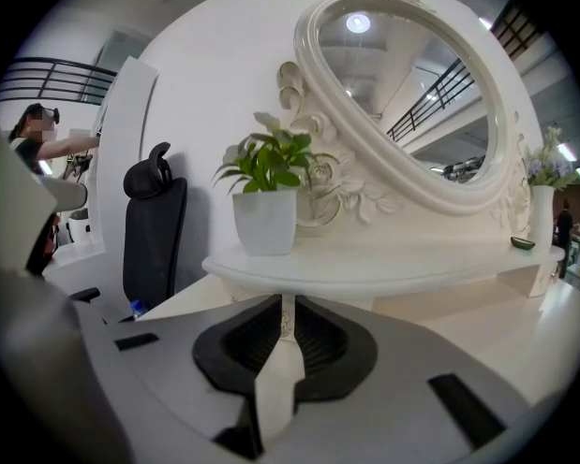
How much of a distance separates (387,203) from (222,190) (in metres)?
0.387

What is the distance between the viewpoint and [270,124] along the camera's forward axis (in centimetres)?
11.7

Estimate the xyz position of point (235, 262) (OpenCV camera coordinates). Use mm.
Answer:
(-57, 32, 141)

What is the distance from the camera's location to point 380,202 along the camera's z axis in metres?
0.194

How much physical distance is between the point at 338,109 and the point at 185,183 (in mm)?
385

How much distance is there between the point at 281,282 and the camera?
0.360 ft

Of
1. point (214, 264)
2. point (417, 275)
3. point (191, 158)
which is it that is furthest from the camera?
point (191, 158)

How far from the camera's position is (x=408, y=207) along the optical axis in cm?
18.2

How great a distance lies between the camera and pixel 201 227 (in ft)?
1.375

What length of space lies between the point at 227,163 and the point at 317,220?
153 millimetres

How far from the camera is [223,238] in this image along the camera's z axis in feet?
1.298

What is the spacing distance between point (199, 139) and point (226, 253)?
0.437 meters

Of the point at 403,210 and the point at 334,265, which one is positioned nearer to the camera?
the point at 334,265

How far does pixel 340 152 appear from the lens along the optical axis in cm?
19.2

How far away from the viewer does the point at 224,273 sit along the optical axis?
0.127 m

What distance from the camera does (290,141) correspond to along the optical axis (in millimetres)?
113

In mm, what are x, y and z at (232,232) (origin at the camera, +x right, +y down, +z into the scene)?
(-160, 2, 379)

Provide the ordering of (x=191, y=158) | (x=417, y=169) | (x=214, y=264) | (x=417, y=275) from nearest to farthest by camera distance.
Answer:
(x=417, y=275)
(x=214, y=264)
(x=417, y=169)
(x=191, y=158)

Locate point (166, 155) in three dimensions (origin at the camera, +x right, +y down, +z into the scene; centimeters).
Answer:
(-51.2, -31.3, 42.8)

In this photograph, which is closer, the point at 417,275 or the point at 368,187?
the point at 417,275

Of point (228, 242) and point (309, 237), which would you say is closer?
point (309, 237)

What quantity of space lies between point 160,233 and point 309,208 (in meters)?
0.431

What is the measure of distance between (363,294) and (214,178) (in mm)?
436
